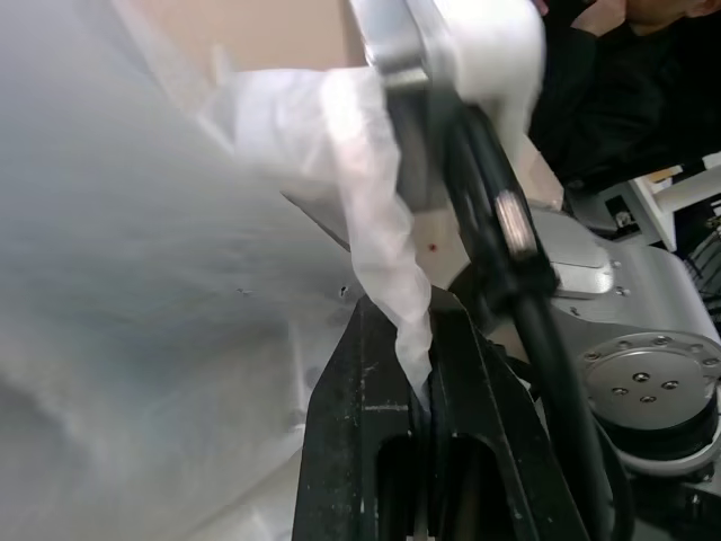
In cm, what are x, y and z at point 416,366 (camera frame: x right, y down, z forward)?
(0.8, 1.4, 6.6)

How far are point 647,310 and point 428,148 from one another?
126 millimetres

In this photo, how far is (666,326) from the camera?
6.39 inches

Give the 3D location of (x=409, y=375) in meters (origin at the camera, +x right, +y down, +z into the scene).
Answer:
(0.007, 0.015, 0.065)

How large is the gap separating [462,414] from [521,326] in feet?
0.06

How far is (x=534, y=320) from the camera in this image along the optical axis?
2.65 inches

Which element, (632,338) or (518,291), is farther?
(632,338)

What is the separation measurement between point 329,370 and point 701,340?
16.4 cm

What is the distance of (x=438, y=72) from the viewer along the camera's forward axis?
84 mm

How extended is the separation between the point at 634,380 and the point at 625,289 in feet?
0.13

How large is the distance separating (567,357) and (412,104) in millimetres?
53

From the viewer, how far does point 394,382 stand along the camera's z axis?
0.06 meters

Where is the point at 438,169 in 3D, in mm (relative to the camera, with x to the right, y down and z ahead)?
(16, -21, 91)

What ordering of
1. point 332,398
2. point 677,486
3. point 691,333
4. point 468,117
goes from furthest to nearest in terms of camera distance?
point 677,486, point 691,333, point 468,117, point 332,398

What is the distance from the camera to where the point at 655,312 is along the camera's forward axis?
16.5 cm

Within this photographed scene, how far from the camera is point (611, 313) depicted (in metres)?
0.16

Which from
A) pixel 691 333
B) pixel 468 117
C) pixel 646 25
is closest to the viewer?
pixel 468 117

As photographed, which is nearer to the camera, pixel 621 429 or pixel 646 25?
pixel 621 429

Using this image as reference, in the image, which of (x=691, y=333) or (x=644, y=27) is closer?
(x=691, y=333)

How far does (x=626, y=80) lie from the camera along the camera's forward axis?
96.1 centimetres

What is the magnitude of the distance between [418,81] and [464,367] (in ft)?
0.18

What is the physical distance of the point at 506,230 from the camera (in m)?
0.07

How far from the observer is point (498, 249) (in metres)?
0.07
